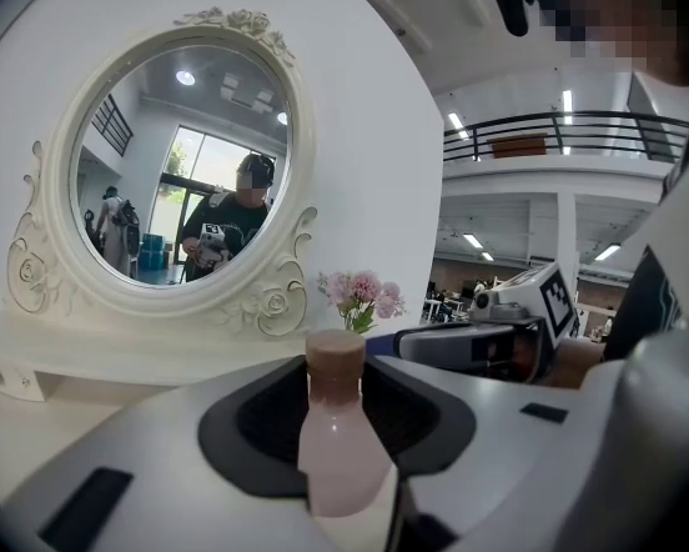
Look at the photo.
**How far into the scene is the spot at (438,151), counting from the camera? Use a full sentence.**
The camera sees the spot at (438,151) at a depth of 87.2cm.

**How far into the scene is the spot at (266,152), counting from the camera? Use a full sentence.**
The camera sees the spot at (266,152) at a depth of 33.9cm.

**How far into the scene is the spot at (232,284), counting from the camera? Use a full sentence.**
The camera sees the spot at (232,284) at a depth of 32.1cm.

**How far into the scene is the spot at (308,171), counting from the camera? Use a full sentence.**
The camera sees the spot at (308,171) at a depth of 37.7cm.

